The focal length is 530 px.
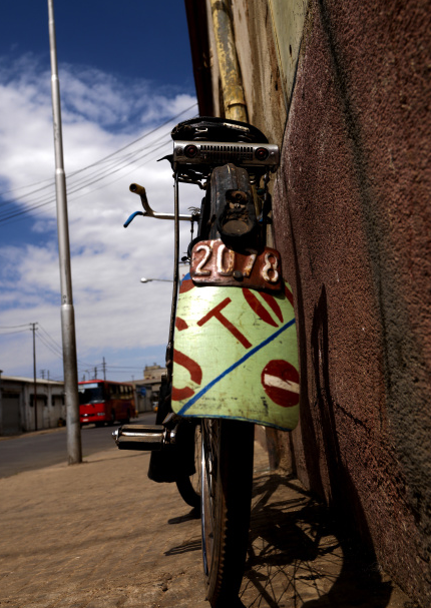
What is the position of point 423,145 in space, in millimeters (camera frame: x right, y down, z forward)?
(515, -392, 1303)

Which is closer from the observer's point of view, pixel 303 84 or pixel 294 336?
pixel 294 336

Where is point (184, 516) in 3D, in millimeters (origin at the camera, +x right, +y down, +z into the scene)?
(-212, 1473, 3679)

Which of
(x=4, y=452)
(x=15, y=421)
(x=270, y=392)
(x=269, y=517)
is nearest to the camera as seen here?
(x=270, y=392)

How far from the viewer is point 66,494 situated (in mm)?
5984

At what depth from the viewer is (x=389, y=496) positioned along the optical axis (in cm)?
184

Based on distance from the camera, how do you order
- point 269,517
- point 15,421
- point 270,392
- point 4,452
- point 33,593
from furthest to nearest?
point 15,421
point 4,452
point 269,517
point 33,593
point 270,392

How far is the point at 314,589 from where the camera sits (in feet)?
6.41

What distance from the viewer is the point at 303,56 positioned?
8.59ft

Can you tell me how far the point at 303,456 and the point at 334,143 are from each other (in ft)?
7.26

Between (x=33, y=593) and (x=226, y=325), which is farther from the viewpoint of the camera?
(x=33, y=593)

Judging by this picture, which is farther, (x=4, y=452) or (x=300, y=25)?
(x=4, y=452)

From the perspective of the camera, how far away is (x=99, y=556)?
9.87ft

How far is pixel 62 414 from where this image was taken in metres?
59.4

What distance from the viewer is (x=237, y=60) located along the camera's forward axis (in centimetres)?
725

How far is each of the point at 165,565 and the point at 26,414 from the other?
162ft

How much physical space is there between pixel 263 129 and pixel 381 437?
4.08 metres

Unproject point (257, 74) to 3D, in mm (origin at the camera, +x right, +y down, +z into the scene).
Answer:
(449, -2476, 5665)

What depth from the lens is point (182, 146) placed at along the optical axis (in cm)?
258

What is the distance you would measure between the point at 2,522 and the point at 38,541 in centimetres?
120

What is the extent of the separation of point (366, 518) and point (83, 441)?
56.9ft

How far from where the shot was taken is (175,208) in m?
2.48

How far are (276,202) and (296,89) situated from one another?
54.2 inches
